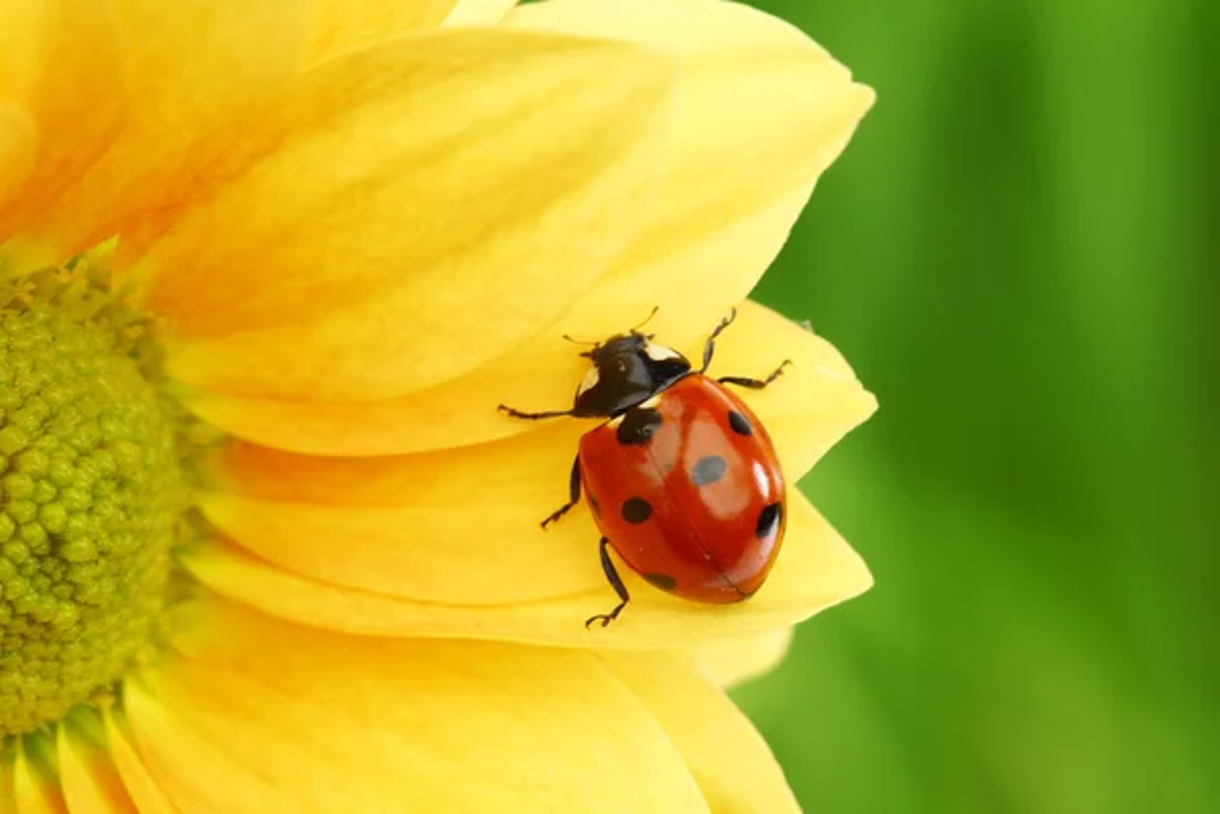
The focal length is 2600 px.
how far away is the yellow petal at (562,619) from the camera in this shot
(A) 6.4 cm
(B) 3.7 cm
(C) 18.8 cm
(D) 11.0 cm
A

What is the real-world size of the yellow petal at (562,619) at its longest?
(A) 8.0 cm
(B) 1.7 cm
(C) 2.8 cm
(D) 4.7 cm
B

